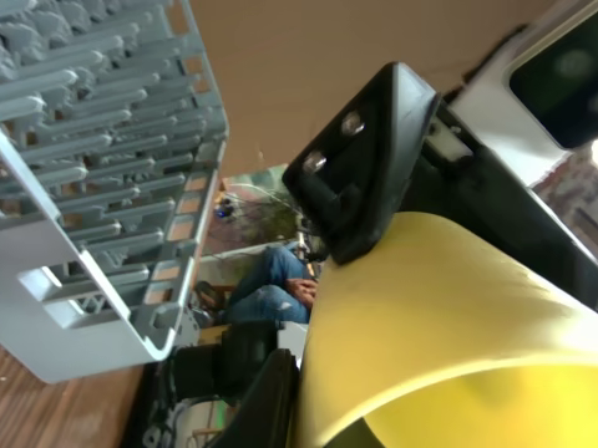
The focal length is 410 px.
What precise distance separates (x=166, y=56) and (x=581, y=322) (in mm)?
643

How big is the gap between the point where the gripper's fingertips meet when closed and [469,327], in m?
0.045

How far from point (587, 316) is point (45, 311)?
0.321 metres

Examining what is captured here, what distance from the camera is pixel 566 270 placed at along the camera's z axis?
0.489ft

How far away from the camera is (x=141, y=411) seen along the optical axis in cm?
45.2

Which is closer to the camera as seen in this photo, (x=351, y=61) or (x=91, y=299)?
(x=91, y=299)

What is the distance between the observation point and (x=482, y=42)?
83.0cm

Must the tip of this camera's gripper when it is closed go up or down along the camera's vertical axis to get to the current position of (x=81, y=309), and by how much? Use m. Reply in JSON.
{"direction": "down", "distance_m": 0.030}

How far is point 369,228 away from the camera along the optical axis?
0.102m

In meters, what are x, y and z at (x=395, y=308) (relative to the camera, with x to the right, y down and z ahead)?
(0.018, 0.016, 0.076)

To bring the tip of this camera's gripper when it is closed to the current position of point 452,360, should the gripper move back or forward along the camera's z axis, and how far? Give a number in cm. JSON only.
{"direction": "back", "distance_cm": 3.6}

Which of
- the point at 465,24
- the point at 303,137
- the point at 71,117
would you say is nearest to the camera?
the point at 71,117

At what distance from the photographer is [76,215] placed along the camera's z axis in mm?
418

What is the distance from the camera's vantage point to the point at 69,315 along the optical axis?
0.297 m

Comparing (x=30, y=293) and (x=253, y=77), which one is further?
(x=253, y=77)

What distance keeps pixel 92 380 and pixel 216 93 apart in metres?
0.458

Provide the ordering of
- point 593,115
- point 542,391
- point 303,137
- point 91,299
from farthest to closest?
point 303,137 → point 91,299 → point 593,115 → point 542,391

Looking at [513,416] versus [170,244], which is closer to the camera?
[513,416]

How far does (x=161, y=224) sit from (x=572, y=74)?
1.361 ft

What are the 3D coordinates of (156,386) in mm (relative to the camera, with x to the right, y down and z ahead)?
(-164, 187, 463)

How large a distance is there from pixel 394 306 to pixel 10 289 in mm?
288

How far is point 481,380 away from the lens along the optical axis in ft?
0.378

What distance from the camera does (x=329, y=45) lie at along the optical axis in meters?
0.821

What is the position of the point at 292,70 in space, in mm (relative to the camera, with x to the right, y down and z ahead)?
(-14, -322, 847)

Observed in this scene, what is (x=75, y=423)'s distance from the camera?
1.211ft

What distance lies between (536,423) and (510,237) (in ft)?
0.248

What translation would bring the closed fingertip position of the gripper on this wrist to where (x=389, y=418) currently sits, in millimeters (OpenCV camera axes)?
(27, 24, 24)
